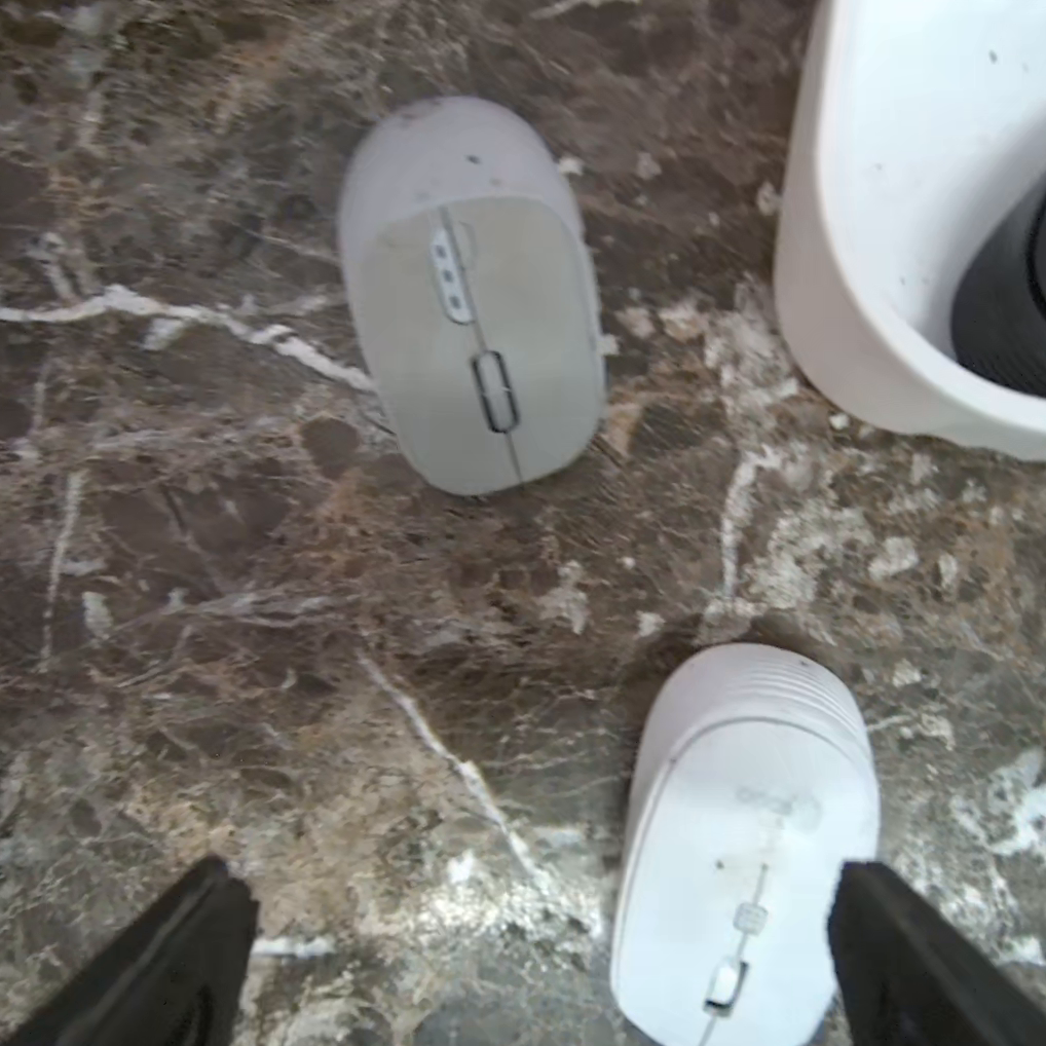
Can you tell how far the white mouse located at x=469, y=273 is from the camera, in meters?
approximately 0.166 meters

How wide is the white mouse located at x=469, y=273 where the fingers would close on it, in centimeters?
approximately 6.0 centimeters

